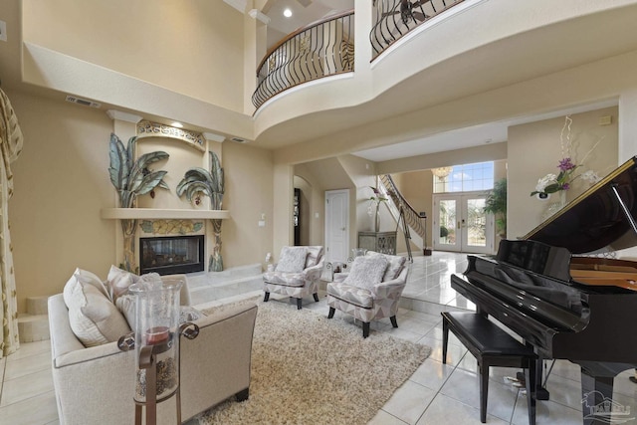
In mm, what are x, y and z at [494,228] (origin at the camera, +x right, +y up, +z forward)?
(5564, -504, 8453)

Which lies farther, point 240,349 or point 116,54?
point 116,54

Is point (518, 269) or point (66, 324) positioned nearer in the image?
point (66, 324)

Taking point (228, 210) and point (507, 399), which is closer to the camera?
point (507, 399)

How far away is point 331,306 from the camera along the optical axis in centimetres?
351

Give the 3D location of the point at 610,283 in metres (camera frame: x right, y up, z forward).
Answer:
(2.26, -0.55, 2.07)

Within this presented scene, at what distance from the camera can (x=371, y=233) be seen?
682 centimetres

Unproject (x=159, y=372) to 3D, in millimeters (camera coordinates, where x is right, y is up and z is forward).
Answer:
(-705, -712, 1186)

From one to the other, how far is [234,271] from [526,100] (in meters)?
5.16

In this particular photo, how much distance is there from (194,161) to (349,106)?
3.01m

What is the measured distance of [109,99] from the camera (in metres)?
3.67

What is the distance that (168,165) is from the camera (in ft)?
15.0

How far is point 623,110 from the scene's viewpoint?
255 cm

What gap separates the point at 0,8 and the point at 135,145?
2.01 meters

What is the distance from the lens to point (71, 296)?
1708 mm

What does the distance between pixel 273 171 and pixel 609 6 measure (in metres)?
5.36

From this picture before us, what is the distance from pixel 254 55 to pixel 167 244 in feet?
13.5

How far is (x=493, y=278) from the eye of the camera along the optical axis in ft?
7.75

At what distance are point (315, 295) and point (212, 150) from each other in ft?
10.7

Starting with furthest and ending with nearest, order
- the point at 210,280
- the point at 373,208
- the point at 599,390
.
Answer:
1. the point at 373,208
2. the point at 210,280
3. the point at 599,390

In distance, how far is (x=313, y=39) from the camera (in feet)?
21.5

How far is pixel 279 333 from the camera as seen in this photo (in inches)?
124

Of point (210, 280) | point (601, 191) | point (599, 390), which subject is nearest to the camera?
point (599, 390)
